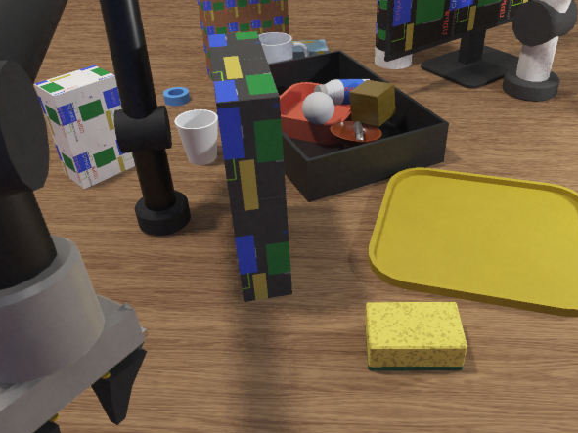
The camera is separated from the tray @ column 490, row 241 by 0.759 metres.
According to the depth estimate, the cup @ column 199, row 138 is 0.926 metres from the camera.
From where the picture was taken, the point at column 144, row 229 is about 0.813 metres away.
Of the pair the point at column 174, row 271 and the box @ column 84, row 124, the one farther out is the box @ column 84, row 124.
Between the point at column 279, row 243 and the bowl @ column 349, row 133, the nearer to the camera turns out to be the point at column 279, row 243.
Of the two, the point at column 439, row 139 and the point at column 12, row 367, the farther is the point at column 439, row 139.
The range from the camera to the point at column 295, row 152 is 0.851 metres.
